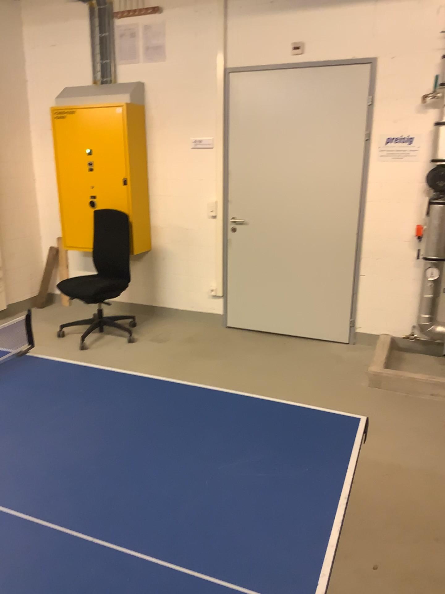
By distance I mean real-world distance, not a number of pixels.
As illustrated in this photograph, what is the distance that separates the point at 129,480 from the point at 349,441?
0.62 metres

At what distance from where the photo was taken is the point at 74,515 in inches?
43.4

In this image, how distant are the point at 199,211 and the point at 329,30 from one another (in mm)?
1777

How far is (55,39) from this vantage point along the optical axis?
4.67 meters

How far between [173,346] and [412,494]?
2.36 m

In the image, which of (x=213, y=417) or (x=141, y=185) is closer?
(x=213, y=417)

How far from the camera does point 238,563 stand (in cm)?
98

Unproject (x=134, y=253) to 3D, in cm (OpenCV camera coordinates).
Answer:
(-85, -37, 480)

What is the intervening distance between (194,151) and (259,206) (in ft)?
2.53

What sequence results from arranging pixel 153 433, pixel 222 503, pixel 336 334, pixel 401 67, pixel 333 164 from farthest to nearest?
1. pixel 336 334
2. pixel 333 164
3. pixel 401 67
4. pixel 153 433
5. pixel 222 503

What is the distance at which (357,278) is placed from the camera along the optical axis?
4.08 m

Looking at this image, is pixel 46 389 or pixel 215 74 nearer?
pixel 46 389

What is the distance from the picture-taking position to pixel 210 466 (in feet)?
4.20

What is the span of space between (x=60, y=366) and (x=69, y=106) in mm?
3251

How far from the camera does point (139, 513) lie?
3.64 ft

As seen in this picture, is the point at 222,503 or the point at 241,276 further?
the point at 241,276

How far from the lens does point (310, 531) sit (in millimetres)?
1050

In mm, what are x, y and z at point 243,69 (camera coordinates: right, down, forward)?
(178, -1802, 4020)

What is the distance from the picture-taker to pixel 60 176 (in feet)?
15.0

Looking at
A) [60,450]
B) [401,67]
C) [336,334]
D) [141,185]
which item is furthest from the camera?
[141,185]

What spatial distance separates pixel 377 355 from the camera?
3.47 meters

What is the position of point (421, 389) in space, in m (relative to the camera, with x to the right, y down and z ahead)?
(1.36, 0.67, 3.33)

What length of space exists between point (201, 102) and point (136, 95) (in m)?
0.62
